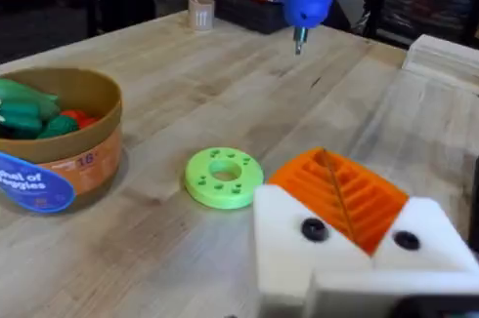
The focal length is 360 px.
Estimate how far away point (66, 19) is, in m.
3.087
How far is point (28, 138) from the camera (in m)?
0.320
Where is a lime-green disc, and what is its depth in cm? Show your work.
Pixel: (223, 171)
Edges: (185, 178), (263, 178)
Size in pixels = 263 - 185 = 78 px
Actual size ≈ 8.7 cm
Distance = focal length × actual size / size in pixels = 360 × 8.7 / 78 = 40.2 cm
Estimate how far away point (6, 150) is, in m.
0.286
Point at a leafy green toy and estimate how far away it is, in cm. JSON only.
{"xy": [4, 89], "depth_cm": 33.9}
